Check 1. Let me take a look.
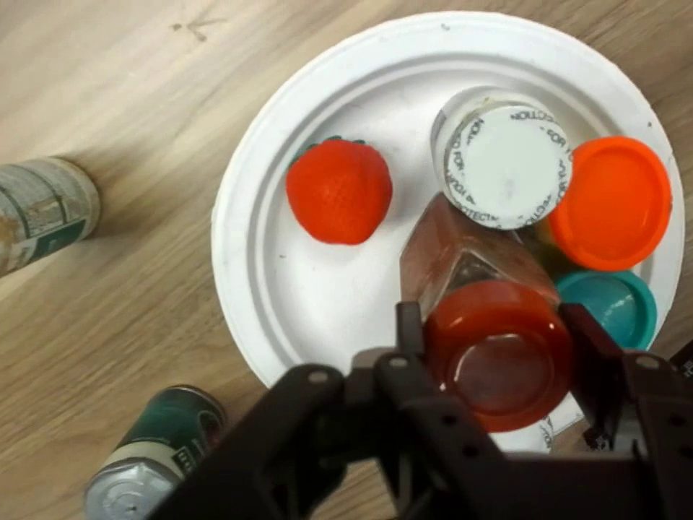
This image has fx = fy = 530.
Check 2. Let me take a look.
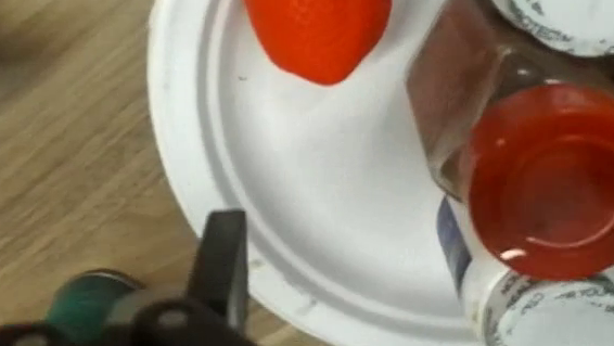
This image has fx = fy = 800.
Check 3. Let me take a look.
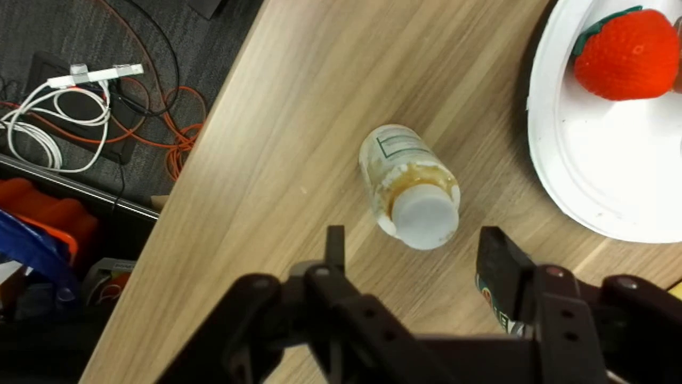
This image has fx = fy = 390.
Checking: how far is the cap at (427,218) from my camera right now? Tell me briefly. 16.3 centimeters.
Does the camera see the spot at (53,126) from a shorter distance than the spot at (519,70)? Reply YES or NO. NO
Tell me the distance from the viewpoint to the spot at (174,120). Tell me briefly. Estimated at 130.3 centimeters.
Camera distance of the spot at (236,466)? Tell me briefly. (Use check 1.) About 9.2 centimeters.
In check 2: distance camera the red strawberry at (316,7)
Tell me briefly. Close to 22.5 centimeters.
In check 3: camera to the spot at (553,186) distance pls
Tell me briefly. 24.4 centimeters.
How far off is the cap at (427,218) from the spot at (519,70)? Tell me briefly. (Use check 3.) I get 13.1 centimeters.
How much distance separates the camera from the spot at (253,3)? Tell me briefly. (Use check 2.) Looks like 23.8 centimeters.
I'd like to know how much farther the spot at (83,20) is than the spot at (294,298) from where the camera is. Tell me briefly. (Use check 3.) By about 105.5 centimeters.
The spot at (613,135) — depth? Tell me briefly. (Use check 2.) About 17.1 centimeters from the camera.
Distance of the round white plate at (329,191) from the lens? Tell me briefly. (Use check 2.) Close to 29.5 centimeters.
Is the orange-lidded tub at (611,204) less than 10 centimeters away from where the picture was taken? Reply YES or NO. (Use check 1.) NO
